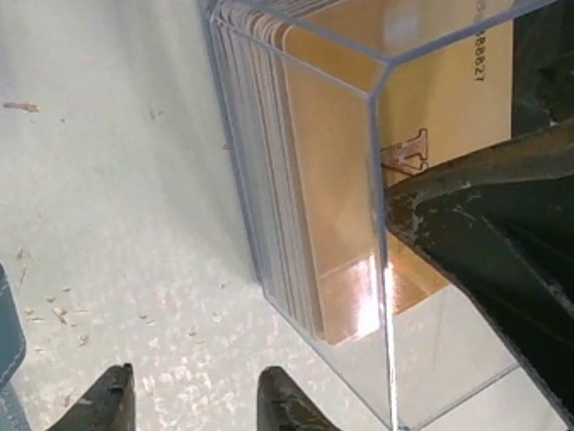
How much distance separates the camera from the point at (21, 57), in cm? Roughly 14.8 cm from the viewpoint.
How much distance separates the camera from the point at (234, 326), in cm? Roughly 21.4 cm from the viewpoint.
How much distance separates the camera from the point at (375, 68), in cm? Roughly 14.9 cm from the viewpoint.
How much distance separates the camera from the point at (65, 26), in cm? Roughly 15.1 cm from the viewpoint.
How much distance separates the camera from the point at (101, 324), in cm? Roughly 18.8 cm from the viewpoint.
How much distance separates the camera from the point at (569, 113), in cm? Roughly 19.3 cm from the viewpoint.
